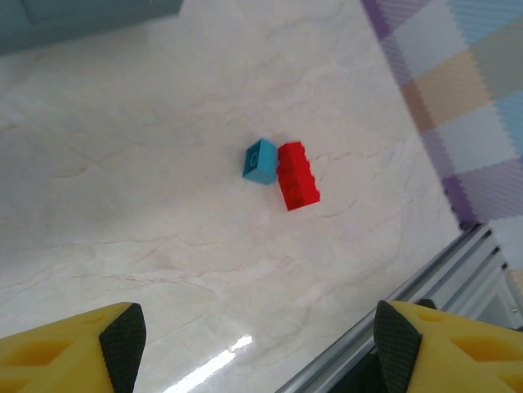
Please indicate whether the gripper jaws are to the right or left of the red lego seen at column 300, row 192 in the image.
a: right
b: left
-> b: left
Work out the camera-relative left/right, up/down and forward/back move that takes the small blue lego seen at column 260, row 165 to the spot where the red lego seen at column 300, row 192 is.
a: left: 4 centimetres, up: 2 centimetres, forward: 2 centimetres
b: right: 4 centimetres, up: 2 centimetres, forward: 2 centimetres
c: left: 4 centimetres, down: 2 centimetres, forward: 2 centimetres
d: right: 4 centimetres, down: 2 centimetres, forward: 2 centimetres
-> d: right: 4 centimetres, down: 2 centimetres, forward: 2 centimetres
